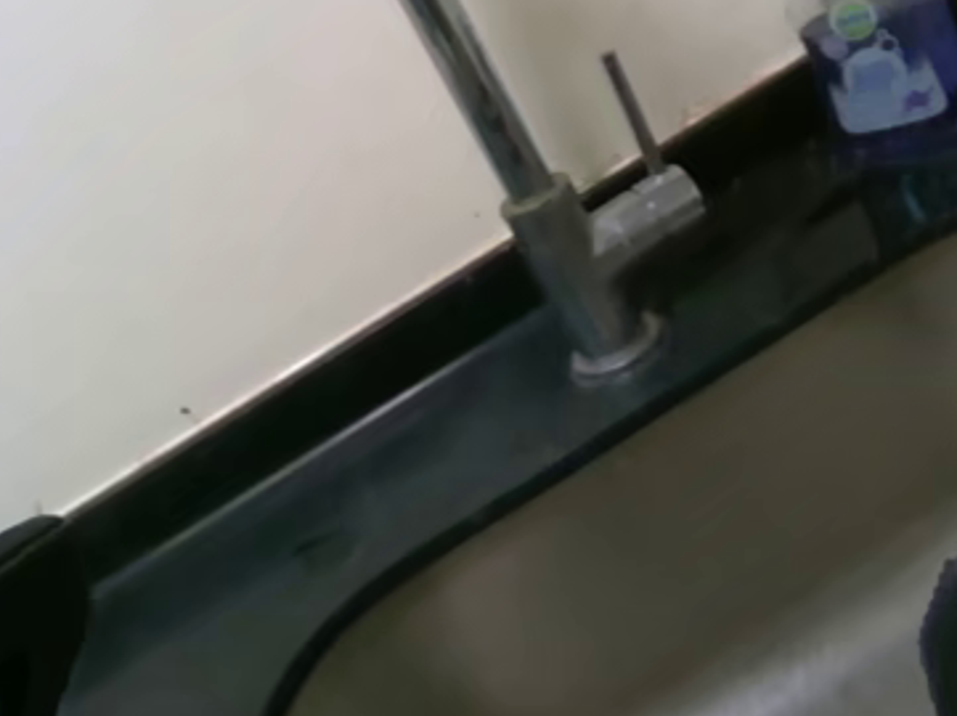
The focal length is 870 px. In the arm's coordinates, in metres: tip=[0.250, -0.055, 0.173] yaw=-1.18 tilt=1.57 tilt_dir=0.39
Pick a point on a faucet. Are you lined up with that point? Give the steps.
Faucet: at (467, 72)
Going straight down, the gripper lands: below the image
Offset right in the image ≈ -0.035 m
Offset up in the image ≈ 0.326 m
Image right, in the arm's axes = (cos(yaw), sin(yaw)) = (cos(-1.18), sin(-1.18)) = (0.381, -0.925)
Image up, in the arm's axes = (-sin(yaw), cos(yaw)) = (0.925, 0.381)
Move = offset right × image right + offset up × image up = -0.035 × (0.381, -0.925) + 0.326 × (0.925, 0.381) = (0.288, 0.157) m
New position = tip + move = (0.250, -0.055) + (0.288, 0.157) = (0.538, 0.102) m
Length of the move = √(0.288² + 0.157²) = 0.328 m
Lined up (within 0.02 m)? 0.328 ≥ 0.02, so no
